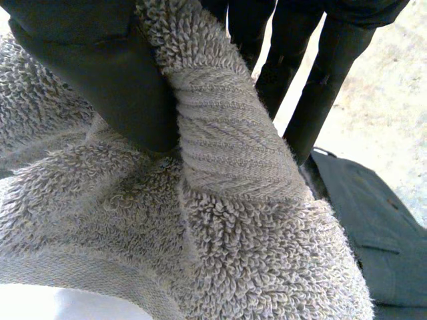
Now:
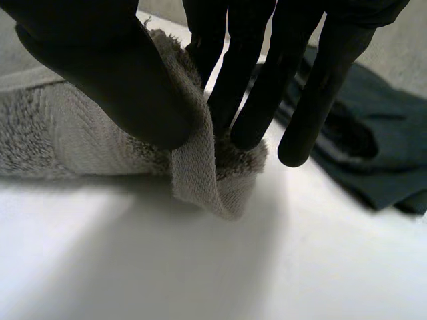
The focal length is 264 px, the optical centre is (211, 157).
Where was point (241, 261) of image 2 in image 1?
out of view
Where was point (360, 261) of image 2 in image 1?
out of view
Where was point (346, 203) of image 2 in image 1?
out of view
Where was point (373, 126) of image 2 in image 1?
[365, 259]
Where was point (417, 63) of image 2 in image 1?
out of view
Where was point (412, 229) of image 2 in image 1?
out of view
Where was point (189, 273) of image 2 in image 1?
out of view
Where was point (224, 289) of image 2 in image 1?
out of view
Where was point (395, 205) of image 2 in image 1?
out of view
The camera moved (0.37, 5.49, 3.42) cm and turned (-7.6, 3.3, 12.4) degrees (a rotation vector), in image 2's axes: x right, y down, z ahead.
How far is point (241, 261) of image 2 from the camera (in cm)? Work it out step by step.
Same point in image 1: out of view, so can't triangulate
Estimated depth ≈ 14.0 cm
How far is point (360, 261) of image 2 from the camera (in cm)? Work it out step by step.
Same point in image 1: out of view, so can't triangulate
Estimated depth ≈ 16.7 cm
